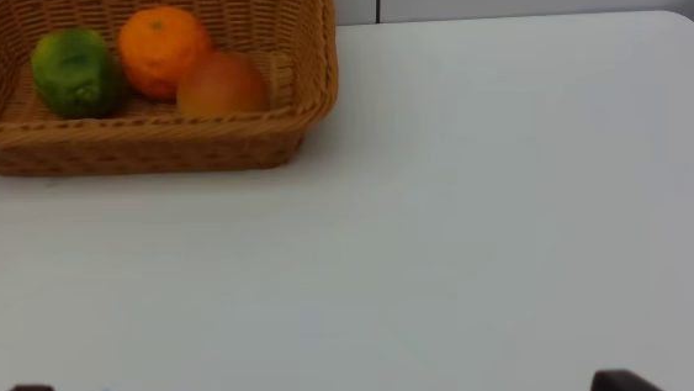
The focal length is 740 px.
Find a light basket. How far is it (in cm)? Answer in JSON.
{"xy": [127, 151], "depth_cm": 51.5}
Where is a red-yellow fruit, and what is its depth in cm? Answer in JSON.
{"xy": [221, 83], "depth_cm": 51.9}
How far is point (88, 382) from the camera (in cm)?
43.1
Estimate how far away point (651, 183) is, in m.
0.51
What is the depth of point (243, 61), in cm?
54.1
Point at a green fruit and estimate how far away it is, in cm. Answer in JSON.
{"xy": [75, 73], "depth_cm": 54.0}
